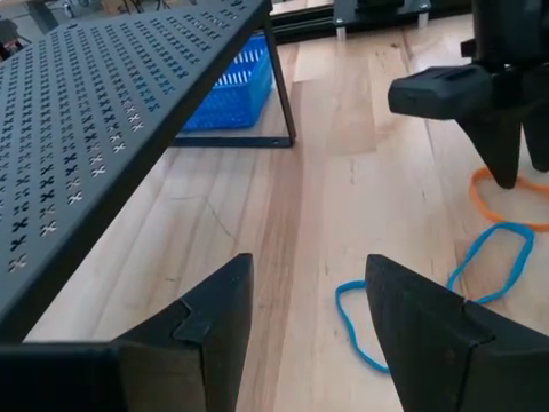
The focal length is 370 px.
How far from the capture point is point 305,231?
28.9cm

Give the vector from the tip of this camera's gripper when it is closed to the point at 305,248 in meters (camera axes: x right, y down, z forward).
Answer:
(0.012, 0.012, 0.168)

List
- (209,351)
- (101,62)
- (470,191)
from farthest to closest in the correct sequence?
(470,191) → (101,62) → (209,351)

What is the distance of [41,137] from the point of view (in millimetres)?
195

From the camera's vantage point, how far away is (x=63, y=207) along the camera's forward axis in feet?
0.48

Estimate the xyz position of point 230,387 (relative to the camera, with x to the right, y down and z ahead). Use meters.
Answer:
(-0.010, 0.039, 0.079)

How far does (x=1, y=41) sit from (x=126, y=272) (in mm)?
2805

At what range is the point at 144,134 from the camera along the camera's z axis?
0.17 metres

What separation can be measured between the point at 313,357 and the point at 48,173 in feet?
0.56

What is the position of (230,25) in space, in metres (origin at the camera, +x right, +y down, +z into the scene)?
(-0.030, -0.121, 0.249)

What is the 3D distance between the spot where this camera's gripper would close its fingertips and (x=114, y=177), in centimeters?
9.4

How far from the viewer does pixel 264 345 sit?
0.761ft

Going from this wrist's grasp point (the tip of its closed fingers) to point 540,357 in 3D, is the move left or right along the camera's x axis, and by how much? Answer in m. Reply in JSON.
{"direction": "right", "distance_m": 0.021}

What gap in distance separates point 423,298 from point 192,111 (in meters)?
0.16

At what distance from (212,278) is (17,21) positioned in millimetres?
3386

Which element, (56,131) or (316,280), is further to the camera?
(316,280)

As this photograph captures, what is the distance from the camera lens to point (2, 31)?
2.35 metres

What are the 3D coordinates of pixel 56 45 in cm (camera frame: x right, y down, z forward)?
(-17.9, -13.2, 30.5)

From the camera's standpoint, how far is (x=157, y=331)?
0.06m

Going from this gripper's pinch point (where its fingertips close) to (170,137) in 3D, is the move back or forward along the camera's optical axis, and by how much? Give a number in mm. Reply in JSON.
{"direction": "forward", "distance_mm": 73}

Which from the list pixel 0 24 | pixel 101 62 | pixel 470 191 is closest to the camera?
pixel 101 62

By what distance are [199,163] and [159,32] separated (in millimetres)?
141

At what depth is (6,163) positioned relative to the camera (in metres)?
0.18

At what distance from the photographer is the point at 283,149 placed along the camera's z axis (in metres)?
0.37

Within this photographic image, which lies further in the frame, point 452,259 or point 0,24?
point 0,24

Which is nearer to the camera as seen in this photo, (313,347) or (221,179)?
(313,347)

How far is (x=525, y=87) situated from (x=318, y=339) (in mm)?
199
